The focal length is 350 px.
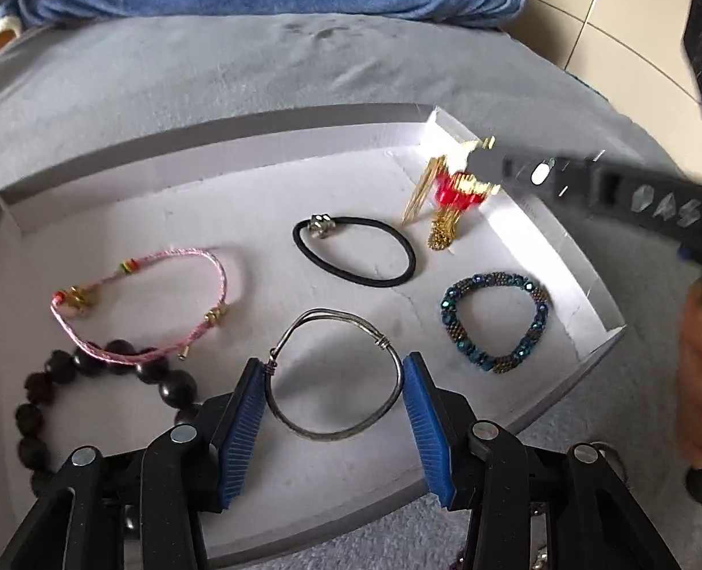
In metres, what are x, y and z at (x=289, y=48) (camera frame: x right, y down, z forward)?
(-0.072, -0.284, 0.351)

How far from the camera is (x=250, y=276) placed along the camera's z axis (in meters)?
0.155

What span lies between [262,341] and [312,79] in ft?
0.936

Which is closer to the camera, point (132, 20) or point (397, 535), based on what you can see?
point (397, 535)

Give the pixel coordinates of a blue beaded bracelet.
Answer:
[497,321]

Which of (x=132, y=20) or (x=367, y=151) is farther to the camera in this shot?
(x=132, y=20)

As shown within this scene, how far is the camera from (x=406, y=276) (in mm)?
167

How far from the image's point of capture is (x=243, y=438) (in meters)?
0.085

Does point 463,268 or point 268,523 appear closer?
point 268,523

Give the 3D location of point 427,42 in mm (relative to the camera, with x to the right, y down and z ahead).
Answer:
(137, -419, 497)

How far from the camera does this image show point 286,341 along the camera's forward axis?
0.139m

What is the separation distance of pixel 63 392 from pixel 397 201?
197 millimetres

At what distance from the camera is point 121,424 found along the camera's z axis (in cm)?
10.5

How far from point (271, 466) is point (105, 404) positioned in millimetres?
70

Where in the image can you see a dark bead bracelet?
(67, 393)

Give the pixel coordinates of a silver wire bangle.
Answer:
[337, 376]

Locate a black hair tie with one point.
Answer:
(354,250)

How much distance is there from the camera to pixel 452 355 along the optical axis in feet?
0.486

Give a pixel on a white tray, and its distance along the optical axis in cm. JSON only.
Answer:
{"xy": [234, 153], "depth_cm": 18.3}

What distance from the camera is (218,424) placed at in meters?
0.080

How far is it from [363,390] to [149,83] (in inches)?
13.55

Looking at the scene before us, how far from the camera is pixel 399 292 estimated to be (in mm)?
163

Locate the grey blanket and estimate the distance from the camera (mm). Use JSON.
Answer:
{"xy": [222, 67], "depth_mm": 302}
